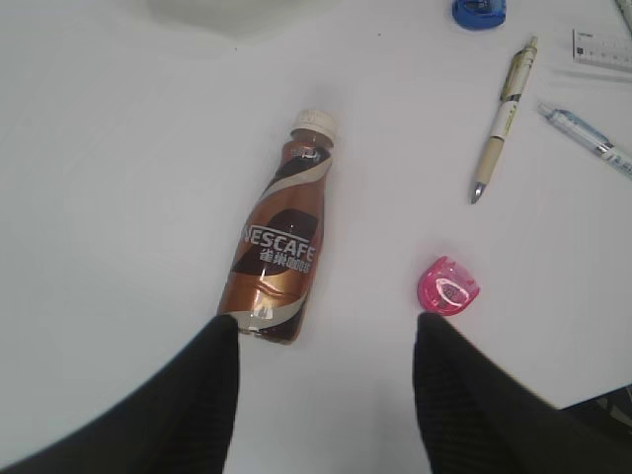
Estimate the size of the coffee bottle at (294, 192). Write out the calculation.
True span ≈ 15.9 cm
Opposite edges: (254, 336), (318, 112)
Span in the image = √((318 - 254)² + (336 - 112)²) = 233 px
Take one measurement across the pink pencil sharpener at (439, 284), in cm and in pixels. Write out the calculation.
True span ≈ 3.7 cm
Opposite edges: (426, 271), (464, 309)
Span in the image = √((464 - 426)² + (309 - 271)²) = 54 px
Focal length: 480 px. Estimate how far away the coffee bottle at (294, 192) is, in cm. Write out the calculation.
Distance = focal length · true span / span in the image = 480 · 15.9 / 233 = 32.8 cm
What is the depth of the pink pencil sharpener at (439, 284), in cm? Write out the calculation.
Distance = focal length · true span / span in the image = 480 · 3.7 / 54 = 32.9 cm
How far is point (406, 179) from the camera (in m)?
0.38
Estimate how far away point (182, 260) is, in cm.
36.6
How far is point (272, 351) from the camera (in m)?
0.35
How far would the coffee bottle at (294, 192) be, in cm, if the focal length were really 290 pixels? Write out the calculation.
Distance = focal length · true span / span in the image = 290 · 15.9 / 233 = 19.8 cm
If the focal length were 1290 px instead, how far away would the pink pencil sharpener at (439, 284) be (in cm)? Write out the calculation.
Distance = focal length · true span / span in the image = 1290 · 3.7 / 54 = 88.4 cm
